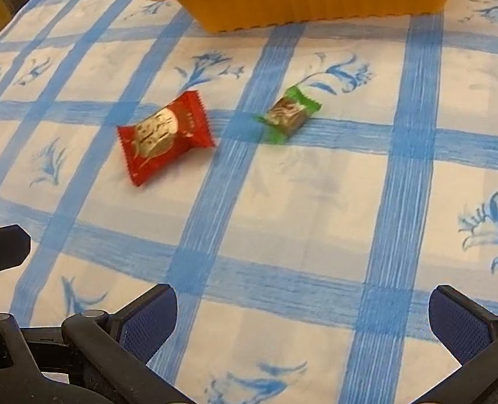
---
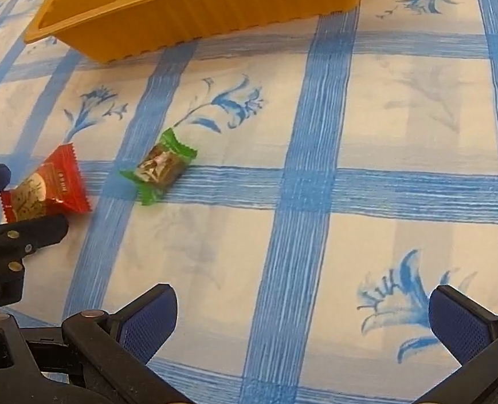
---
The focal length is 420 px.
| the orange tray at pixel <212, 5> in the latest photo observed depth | 27.1 cm |
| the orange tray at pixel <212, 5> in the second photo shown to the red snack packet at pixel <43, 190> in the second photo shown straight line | 16.4 cm |
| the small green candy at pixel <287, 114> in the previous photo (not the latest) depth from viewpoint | 28.2 cm |
